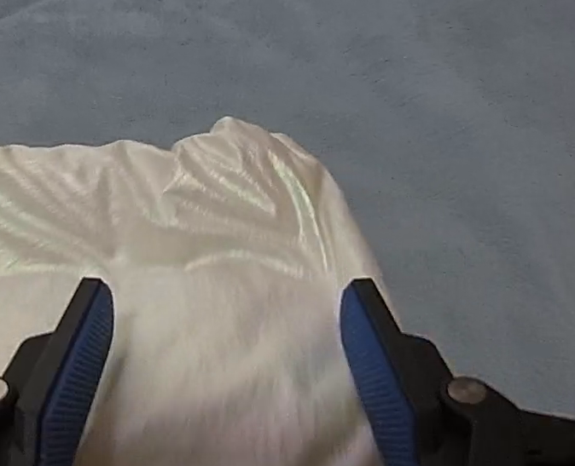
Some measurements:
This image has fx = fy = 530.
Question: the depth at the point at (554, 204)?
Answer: 22.7 centimetres.

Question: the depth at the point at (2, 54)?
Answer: 28.2 centimetres.

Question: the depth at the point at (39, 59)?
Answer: 27.8 centimetres.

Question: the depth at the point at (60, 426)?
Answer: 7.8 centimetres.

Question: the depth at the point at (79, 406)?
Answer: 8.8 centimetres.

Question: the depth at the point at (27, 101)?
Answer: 25.6 centimetres.

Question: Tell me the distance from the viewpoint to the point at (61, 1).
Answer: 31.6 centimetres.

